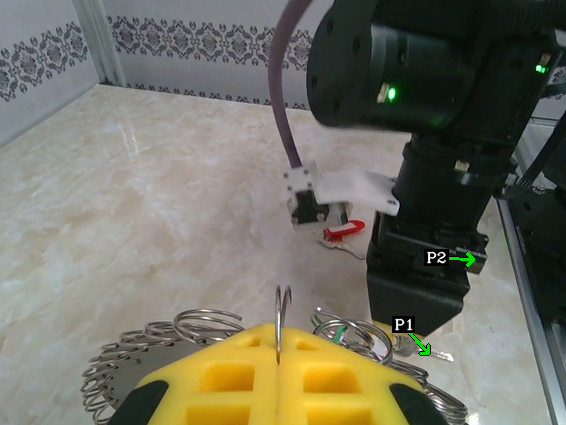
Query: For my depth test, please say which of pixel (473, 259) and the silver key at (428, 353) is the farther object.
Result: The silver key at (428, 353)
